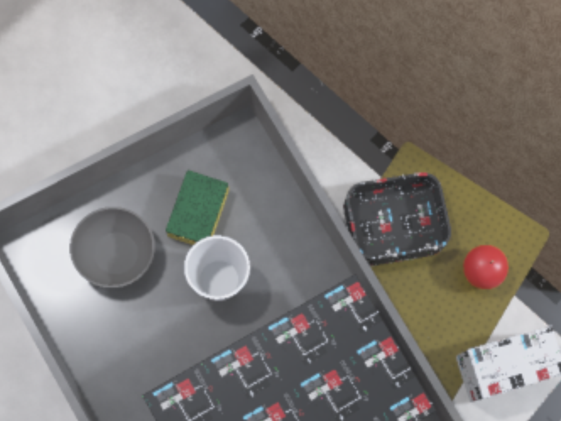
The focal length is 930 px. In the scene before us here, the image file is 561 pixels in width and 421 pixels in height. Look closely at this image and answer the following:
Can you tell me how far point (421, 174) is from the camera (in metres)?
1.243

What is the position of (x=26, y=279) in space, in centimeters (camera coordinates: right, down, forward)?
(-32.6, 9.0, 122.5)

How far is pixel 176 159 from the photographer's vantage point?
1277 mm

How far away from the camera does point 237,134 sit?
1.290 metres

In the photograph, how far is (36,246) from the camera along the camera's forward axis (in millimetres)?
1238

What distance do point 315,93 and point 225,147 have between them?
2.511ft

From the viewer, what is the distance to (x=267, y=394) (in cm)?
108.3

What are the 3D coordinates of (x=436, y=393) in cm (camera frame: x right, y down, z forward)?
(19.4, 22.7, 113.2)

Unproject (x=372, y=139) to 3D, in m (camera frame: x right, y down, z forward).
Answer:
(0.198, -0.152, 1.993)

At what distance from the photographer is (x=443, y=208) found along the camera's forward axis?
48.49 inches

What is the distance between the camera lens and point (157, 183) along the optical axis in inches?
49.87

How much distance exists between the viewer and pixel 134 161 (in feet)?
4.145

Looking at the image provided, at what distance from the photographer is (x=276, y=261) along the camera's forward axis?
4.078ft
